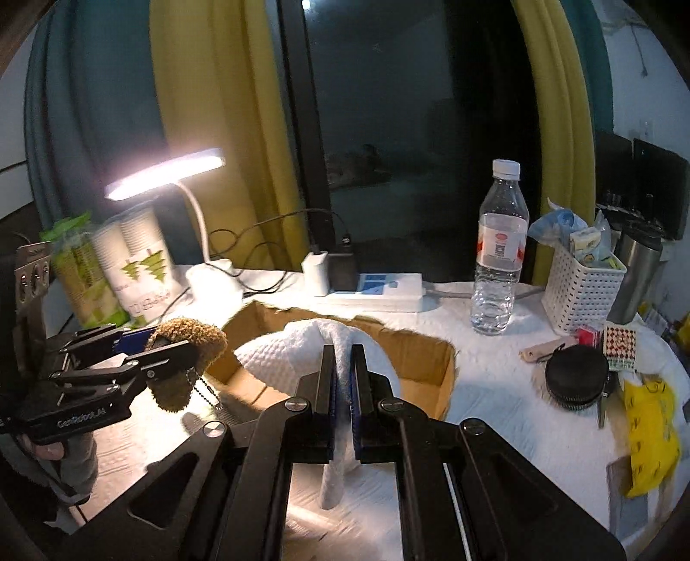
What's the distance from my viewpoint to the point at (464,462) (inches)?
2.2in.
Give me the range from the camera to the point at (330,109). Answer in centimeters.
62.8cm.
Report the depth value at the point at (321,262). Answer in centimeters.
38.7cm.
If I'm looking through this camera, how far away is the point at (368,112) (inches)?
25.0in.
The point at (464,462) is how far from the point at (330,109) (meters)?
0.782m.
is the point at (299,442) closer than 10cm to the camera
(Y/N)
Y.
